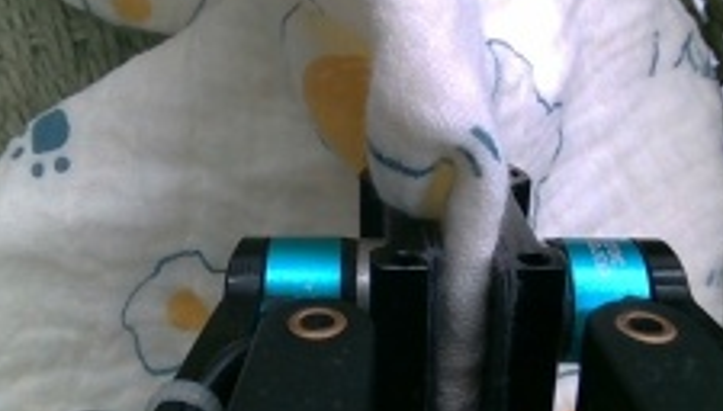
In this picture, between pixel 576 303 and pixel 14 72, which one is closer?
pixel 576 303

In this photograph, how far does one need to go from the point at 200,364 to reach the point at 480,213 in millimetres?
36

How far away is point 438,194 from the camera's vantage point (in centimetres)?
8.5

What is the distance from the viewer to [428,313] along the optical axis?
0.259ft

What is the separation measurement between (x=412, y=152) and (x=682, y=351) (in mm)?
36

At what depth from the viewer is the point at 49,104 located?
6.57 inches

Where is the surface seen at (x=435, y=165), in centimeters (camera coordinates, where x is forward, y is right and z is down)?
(8.3, 0.9, -0.5)

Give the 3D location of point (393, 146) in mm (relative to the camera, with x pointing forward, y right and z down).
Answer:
(84, 4, -7)

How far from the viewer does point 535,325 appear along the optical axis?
0.079 metres

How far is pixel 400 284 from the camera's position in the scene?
78mm

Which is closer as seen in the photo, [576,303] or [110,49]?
[576,303]

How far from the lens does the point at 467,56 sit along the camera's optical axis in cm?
8.3

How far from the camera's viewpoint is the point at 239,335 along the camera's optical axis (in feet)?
0.249

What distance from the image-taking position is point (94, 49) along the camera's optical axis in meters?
0.170

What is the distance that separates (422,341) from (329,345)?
15mm

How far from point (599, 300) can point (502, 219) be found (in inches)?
0.59

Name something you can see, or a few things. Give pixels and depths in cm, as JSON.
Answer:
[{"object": "cloth", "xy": [419, 97], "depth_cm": 8.1}]

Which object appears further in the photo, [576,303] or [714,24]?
[714,24]
